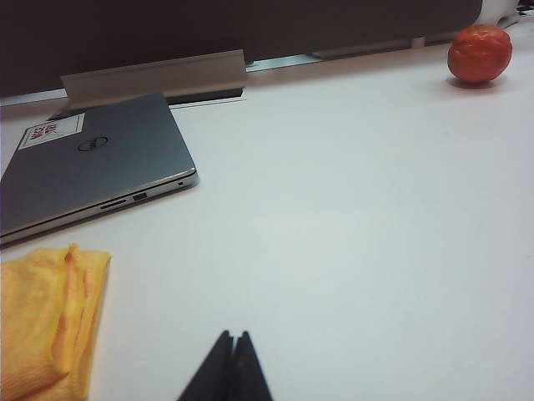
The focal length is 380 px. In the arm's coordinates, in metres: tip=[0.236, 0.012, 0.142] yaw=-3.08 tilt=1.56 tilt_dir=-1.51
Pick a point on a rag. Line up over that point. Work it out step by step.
Rag: pixel (46, 317)
Going straight down, the gripper lands: below the picture
Offset right in the picture ≈ -0.169 m
Offset up in the picture ≈ 0.118 m
Picture right, in the arm's axes = (cos(yaw), sin(yaw)) = (cos(-3.08), sin(-3.08)) = (-0.998, -0.062)
Picture up, in the arm's axes = (-sin(yaw), cos(yaw)) = (0.062, -0.998)
Move = offset right * picture right + offset up * picture up = -0.169 * (-0.998, -0.062) + 0.118 * (0.062, -0.998) = (0.176, -0.107) m
Target = tip + move = (0.236, 0.012) + (0.176, -0.107) = (0.412, -0.095) m
Distance to move = sqrt(0.176^2 + (-0.107)^2) = 0.206 m
Lined up already (within 0.02 m)? 0.206 >= 0.02, so no
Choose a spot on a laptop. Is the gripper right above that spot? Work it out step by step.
Laptop: pixel (93, 163)
Going straight down, the gripper lands: below the picture
Offset right in the picture ≈ -0.235 m
Offset up in the picture ≈ 0.357 m
Picture right, in the arm's axes = (cos(yaw), sin(yaw)) = (cos(-3.08), sin(-3.08)) = (-0.998, -0.062)
Picture up, in the arm's axes = (-sin(yaw), cos(yaw)) = (0.062, -0.998)
Move = offset right * picture right + offset up * picture up = -0.235 * (-0.998, -0.062) + 0.357 * (0.062, -0.998) = (0.257, -0.342) m
Target = tip + move = (0.236, 0.012) + (0.257, -0.342) = (0.493, -0.330) m
Distance to move = sqrt(0.257^2 + (-0.342)^2) = 0.428 m
Lined up (within 0.02 m)? 0.428 >= 0.02, so no
